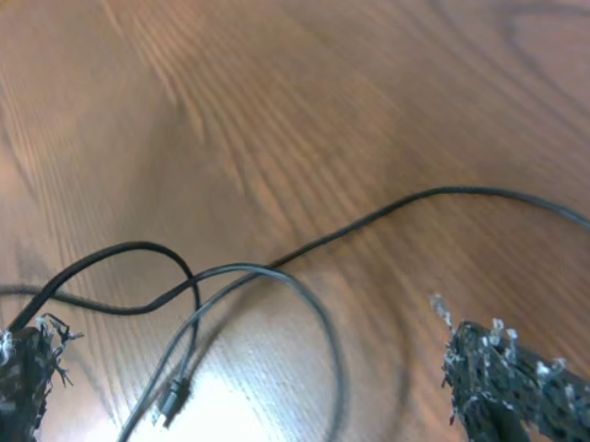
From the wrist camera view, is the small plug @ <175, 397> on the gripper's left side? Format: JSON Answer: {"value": true}
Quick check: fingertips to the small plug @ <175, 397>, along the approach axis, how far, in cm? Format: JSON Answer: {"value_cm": 13.5}
